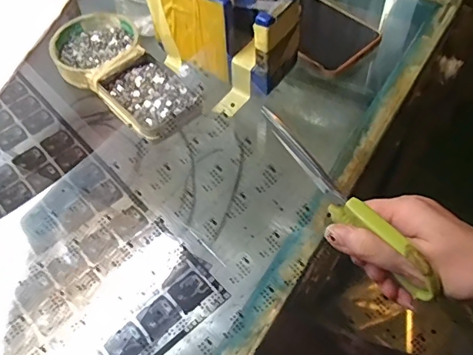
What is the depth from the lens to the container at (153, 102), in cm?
39.8
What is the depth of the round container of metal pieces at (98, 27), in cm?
42.8
